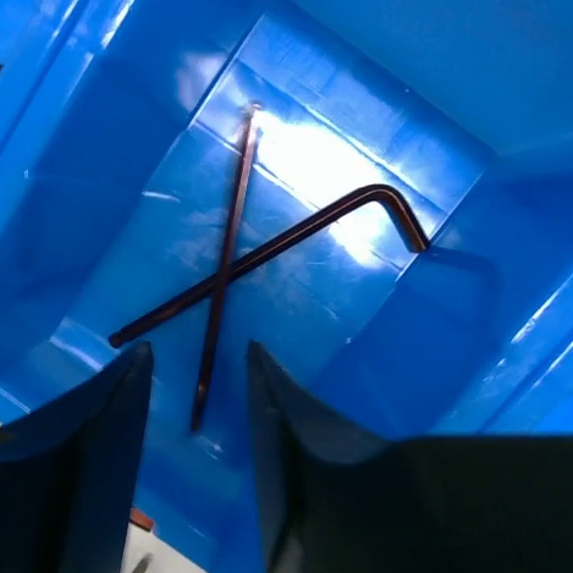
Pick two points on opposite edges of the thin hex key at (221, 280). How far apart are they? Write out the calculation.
Real size ≈ 16.6 cm
Edges: (194, 430), (255, 104)
Size in the image = √((255 − 194)² + (430 − 104)²) = 332 px
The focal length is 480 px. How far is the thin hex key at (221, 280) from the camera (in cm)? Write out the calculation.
Depth = focal length × real size ÷ size in the image = 480 × 16.6 ÷ 332 = 24.0 cm
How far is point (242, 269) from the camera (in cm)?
23.2
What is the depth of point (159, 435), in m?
0.249
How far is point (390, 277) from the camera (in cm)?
22.9
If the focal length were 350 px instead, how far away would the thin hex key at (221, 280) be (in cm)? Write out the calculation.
Depth = focal length × real size ÷ size in the image = 350 × 16.6 ÷ 332 = 17.5 cm
